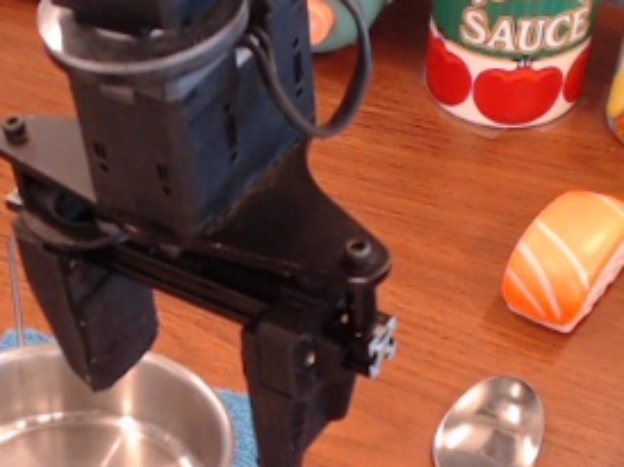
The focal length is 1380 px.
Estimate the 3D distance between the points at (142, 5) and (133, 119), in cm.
2.7
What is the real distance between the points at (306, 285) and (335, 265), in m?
0.014
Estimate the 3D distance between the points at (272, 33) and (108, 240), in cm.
6.4
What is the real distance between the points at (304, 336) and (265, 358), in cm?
1.2
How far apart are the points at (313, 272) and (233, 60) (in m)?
0.044
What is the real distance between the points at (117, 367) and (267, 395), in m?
0.065
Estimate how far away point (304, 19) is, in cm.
28.4
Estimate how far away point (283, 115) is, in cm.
29.1
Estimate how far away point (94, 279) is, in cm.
32.7
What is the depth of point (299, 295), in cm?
28.1
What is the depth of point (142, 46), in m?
0.251
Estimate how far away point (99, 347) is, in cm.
33.8
